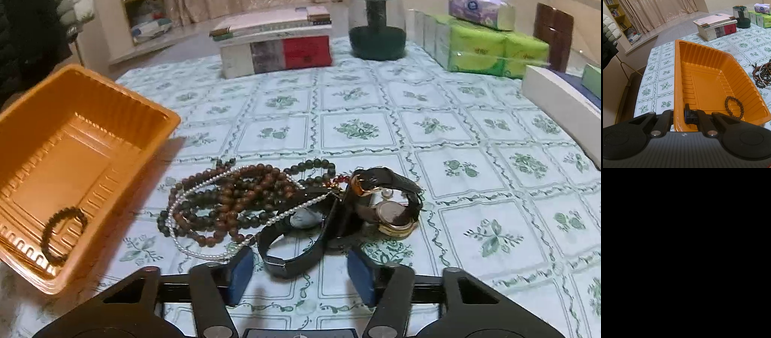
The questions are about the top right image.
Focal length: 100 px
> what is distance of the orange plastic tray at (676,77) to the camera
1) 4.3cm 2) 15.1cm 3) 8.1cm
2) 15.1cm
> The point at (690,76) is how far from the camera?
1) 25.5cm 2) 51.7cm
1) 25.5cm
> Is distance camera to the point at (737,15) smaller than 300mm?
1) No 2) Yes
1) No
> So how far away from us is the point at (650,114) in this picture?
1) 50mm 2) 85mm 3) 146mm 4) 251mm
2) 85mm
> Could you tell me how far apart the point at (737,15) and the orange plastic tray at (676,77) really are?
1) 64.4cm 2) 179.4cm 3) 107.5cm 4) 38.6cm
1) 64.4cm
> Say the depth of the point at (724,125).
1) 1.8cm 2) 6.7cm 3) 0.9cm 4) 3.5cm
2) 6.7cm
